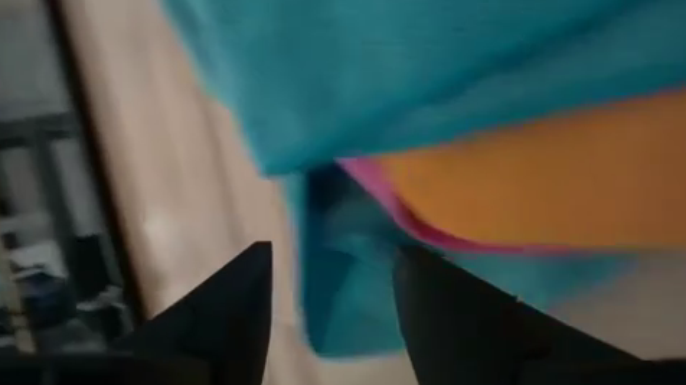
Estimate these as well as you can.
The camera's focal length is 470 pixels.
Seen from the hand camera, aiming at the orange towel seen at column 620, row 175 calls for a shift up.
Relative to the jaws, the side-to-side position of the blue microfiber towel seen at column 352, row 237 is 1.0 centimetres to the right.
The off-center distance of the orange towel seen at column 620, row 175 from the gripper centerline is 6.3 centimetres to the right.
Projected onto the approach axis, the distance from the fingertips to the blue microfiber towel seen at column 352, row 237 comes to 5.3 centimetres.
